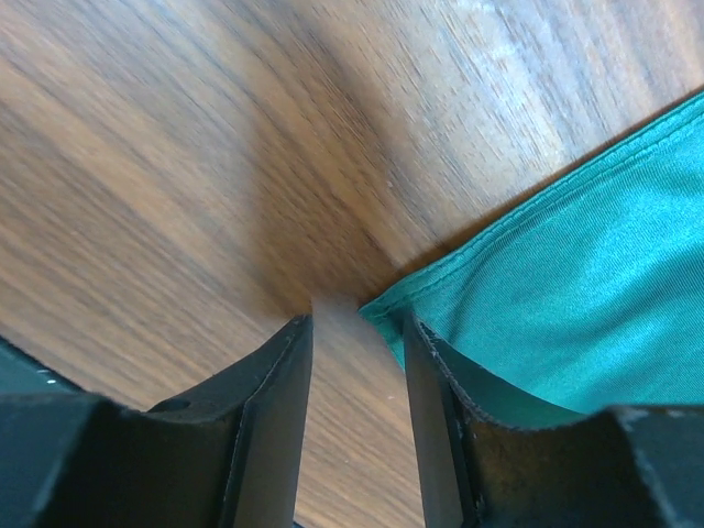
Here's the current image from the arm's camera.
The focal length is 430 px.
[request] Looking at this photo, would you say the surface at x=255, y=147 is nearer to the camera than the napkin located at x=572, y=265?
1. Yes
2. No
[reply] 1. Yes
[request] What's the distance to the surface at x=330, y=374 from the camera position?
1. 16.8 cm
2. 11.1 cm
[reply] 1. 16.8 cm
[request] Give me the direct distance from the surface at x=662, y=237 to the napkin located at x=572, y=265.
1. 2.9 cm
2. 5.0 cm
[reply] 1. 2.9 cm
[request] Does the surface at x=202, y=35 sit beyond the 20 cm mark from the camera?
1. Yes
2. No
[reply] 2. No
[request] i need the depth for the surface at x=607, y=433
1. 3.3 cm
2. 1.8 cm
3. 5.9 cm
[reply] 1. 3.3 cm
